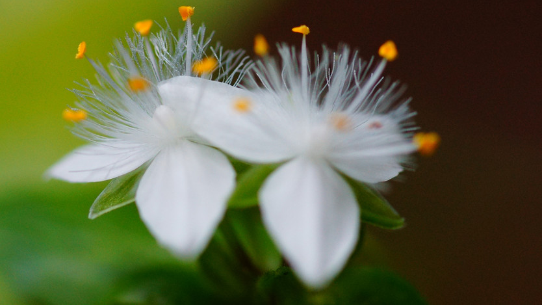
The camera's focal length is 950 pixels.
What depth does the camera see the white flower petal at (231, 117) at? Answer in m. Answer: Around 0.054 m
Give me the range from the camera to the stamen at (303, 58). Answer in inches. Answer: Around 2.3 in
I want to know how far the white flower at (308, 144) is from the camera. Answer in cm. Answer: Around 5.3 cm
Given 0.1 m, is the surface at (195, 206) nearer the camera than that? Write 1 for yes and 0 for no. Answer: 1
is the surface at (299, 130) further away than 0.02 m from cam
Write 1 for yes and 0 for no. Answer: 1
